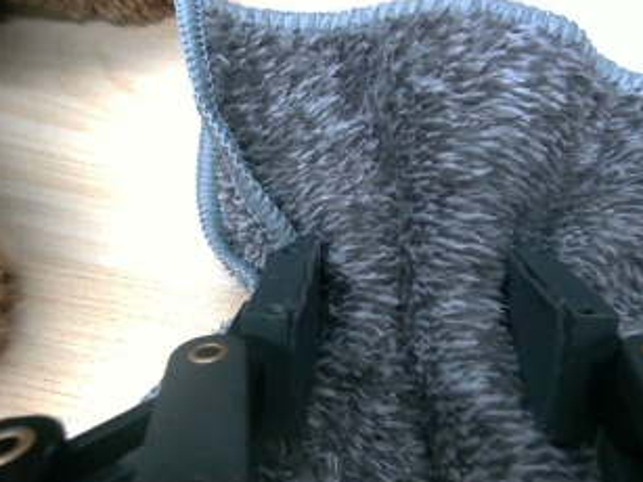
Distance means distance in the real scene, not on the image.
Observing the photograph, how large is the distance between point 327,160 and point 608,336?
0.064m

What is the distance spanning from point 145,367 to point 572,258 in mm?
103

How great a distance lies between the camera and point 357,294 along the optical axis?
0.300ft

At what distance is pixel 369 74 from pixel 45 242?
0.321 ft

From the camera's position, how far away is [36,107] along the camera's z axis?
14.7 cm

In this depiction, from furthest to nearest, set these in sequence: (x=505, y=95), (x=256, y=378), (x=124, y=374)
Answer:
(x=124, y=374) → (x=505, y=95) → (x=256, y=378)

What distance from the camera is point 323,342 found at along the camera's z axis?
90 mm

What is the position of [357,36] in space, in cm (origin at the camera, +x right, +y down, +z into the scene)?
(0.8, -4.6, 10.3)

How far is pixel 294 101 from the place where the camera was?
0.105 m

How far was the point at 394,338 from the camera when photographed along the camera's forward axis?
88 millimetres

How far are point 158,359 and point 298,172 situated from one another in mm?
58

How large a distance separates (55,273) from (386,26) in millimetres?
105

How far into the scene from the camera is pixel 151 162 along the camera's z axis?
0.136m

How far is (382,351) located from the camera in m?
0.087

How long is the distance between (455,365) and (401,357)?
1.1cm

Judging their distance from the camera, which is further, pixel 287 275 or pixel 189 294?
pixel 189 294

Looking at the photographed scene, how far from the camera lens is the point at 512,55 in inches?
3.60

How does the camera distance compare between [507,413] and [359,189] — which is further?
[359,189]

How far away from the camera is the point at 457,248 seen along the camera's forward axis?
8.8cm

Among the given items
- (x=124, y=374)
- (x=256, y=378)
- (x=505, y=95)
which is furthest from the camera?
(x=124, y=374)

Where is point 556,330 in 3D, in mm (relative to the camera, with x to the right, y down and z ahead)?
(36, 14, 67)

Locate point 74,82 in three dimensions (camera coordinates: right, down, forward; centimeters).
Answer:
(-7.5, -4.9, 14.8)

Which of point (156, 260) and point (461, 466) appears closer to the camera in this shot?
point (461, 466)
